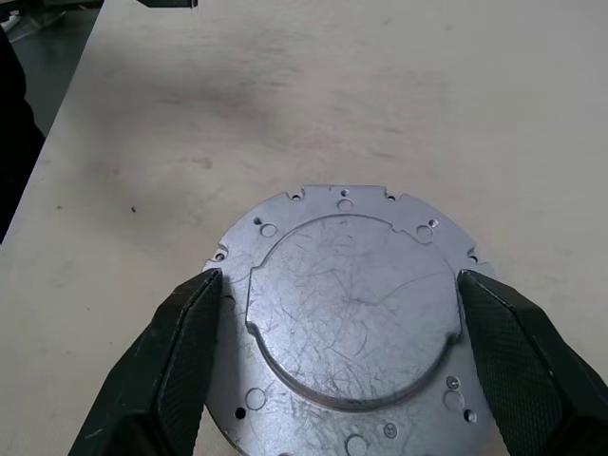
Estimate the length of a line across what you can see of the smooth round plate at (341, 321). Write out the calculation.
True span ≈ 6.1 cm
Opposite edges: (220, 321), (463, 321)
Apparent span = 463 - 220 = 243 px
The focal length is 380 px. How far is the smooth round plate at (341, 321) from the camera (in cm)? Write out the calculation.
Depth = focal length * true span / apparent span = 380 * 6.1 / 243 = 9.5 cm
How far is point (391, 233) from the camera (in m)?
0.107
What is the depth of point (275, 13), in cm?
29.7
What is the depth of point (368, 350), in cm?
8.9
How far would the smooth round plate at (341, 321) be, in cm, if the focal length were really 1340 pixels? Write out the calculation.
Depth = focal length * true span / apparent span = 1340 * 6.1 / 243 = 33.6 cm
